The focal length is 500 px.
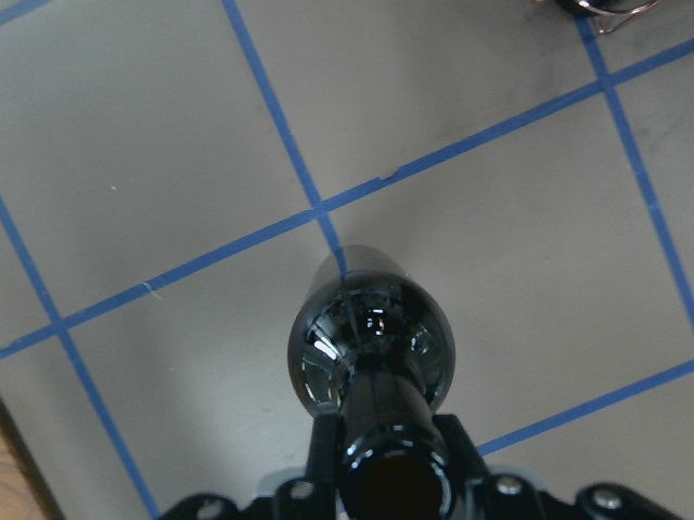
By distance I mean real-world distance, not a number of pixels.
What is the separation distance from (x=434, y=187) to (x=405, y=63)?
0.325 feet

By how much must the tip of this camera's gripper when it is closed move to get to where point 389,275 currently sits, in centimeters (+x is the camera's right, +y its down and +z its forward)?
(0.5, -5.1, 4.8)

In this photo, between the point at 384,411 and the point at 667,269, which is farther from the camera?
the point at 667,269

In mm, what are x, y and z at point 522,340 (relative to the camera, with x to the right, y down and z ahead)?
(142, 66, 415)

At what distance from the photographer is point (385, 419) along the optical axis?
129mm

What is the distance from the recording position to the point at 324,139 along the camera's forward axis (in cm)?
40.1

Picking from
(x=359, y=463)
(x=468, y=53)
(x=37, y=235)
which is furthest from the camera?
(x=37, y=235)

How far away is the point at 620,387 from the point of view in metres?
0.417

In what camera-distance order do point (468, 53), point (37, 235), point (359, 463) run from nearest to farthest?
point (359, 463) → point (468, 53) → point (37, 235)

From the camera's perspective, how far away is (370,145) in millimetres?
400

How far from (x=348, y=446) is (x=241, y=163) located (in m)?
0.317

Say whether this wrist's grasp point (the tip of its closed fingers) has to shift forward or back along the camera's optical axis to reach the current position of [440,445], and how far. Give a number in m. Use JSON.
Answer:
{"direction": "back", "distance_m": 0.033}

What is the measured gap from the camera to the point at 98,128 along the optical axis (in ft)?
1.325

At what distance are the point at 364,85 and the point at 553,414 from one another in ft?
1.021

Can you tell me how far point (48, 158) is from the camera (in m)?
0.408

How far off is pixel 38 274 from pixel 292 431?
0.820 feet

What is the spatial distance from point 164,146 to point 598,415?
41.9cm

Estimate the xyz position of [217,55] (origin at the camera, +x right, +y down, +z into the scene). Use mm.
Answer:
(-103, -160, 395)

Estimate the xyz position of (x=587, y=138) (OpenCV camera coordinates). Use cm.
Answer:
(18.7, -9.6, 39.6)

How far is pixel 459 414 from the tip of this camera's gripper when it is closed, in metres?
0.284

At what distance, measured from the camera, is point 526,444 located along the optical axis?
42.4cm

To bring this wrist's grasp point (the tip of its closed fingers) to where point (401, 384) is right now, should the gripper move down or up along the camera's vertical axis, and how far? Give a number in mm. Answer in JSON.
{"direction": "up", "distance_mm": 19}

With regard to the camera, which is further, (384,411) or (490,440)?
(490,440)

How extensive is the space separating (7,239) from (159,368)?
16.5cm

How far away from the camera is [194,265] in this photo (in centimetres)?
41.5

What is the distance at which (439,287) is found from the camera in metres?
0.411
